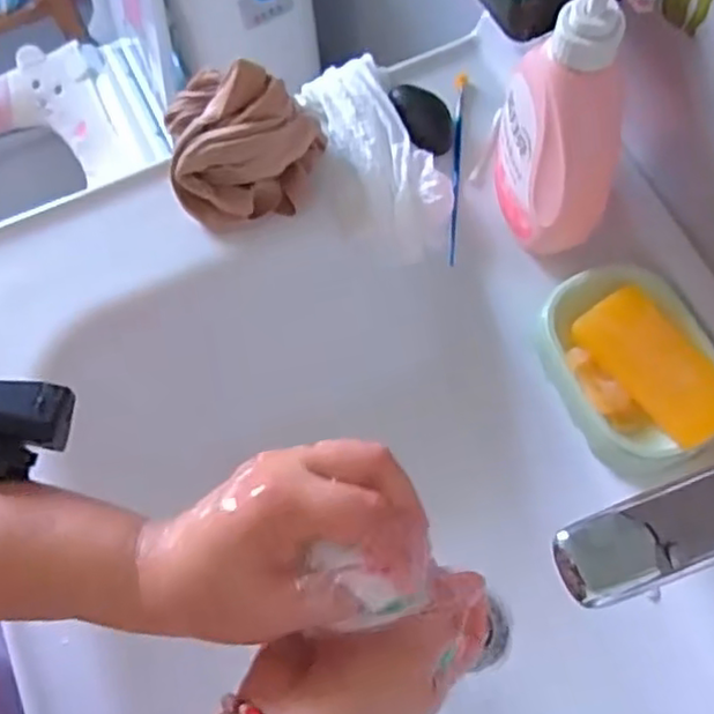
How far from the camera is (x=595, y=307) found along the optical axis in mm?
478

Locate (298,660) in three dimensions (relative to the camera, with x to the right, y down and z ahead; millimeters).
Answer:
(-26, 138, 332)

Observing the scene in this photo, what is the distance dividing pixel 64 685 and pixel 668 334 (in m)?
0.425

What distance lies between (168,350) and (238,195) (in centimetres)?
12.3

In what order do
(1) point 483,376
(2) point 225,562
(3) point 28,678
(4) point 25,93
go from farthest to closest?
(4) point 25,93
(1) point 483,376
(3) point 28,678
(2) point 225,562

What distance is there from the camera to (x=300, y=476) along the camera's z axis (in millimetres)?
317

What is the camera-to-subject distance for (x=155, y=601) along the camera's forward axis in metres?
0.310

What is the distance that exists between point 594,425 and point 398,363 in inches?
6.01

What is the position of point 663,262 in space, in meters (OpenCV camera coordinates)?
(0.209, -0.064, 0.510)

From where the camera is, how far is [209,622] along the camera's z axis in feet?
1.003

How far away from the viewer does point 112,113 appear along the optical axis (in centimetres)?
118.7

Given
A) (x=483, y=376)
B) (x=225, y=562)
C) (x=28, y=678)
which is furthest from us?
(x=483, y=376)

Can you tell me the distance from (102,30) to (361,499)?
1206mm

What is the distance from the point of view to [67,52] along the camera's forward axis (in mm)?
1202

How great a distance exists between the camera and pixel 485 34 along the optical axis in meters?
0.601

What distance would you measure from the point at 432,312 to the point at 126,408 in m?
0.235

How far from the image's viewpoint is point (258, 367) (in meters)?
0.549

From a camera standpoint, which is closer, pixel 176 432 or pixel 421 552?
pixel 421 552

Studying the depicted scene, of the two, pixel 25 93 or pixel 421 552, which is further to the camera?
pixel 25 93

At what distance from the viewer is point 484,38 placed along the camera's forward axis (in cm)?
60.4

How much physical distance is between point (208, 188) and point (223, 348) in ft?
0.374

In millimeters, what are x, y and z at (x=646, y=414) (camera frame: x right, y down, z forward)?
(177, 35, 453)

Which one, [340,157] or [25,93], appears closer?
[340,157]
